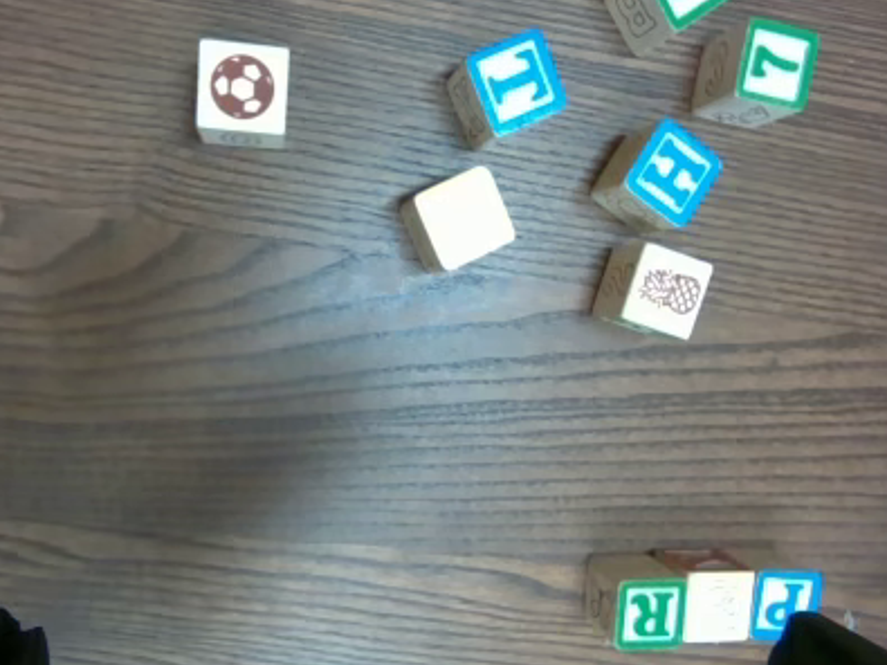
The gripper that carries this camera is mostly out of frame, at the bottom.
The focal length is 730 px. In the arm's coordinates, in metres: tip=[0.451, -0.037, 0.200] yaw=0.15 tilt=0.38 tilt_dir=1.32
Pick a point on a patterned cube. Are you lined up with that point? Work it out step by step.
Patterned cube: at (504, 86)
Where the gripper would land: (300, 423)
Offset right in the image ≈ 0.072 m
Offset up in the image ≈ 0.127 m
Image right, in the arm's axes = (cos(yaw), sin(yaw)) = (cos(0.15), sin(0.15)) = (0.989, 0.149)
Image up, in the arm's axes = (-sin(yaw), cos(yaw)) = (-0.149, 0.989)
Move = offset right * image right + offset up * image up = 0.072 * (0.989, 0.149) + 0.127 * (-0.149, 0.989) = (0.052, 0.136) m
Goal = tip + move = (0.451, -0.037) + (0.052, 0.136) = (0.503, 0.099) m
Length of the move = sqrt(0.052^2 + 0.136^2) = 0.146 m
Lined up (within 0.02 m)? 0.146 >= 0.02, so no
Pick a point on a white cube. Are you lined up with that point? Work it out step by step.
White cube: at (239, 68)
Where the gripper would land: (300, 423)
Offset right in the image ≈ -0.022 m
Offset up in the image ≈ 0.128 m
Image right, in the arm's axes = (cos(yaw), sin(yaw)) = (cos(0.15), sin(0.15)) = (0.989, 0.149)
Image up, in the arm's axes = (-sin(yaw), cos(yaw)) = (-0.149, 0.989)
Move = offset right * image right + offset up * image up = -0.022 * (0.989, 0.149) + 0.128 * (-0.149, 0.989) = (-0.041, 0.123) m
Goal = tip + move = (0.451, -0.037) + (-0.041, 0.123) = (0.410, 0.086) m
Length of the move = sqrt((-0.041)^2 + 0.123^2) = 0.130 m
Lined up (within 0.02 m)? 0.130 >= 0.02, so no
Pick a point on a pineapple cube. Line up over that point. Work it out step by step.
Pineapple cube: at (654, 281)
Where the gripper would land: (300, 423)
Offset right in the image ≈ 0.134 m
Offset up in the image ≈ 0.058 m
Image right, in the arm's axes = (cos(yaw), sin(yaw)) = (cos(0.15), sin(0.15)) = (0.989, 0.149)
Image up, in the arm's axes = (-sin(yaw), cos(yaw)) = (-0.149, 0.989)
Move = offset right * image right + offset up * image up = 0.134 * (0.989, 0.149) + 0.058 * (-0.149, 0.989) = (0.124, 0.077) m
Goal = tip + move = (0.451, -0.037) + (0.124, 0.077) = (0.575, 0.040) m
Length of the move = sqrt(0.124^2 + 0.077^2) = 0.146 m
Lined up before the move (within 0.02 m)? 0.146 >= 0.02, so no
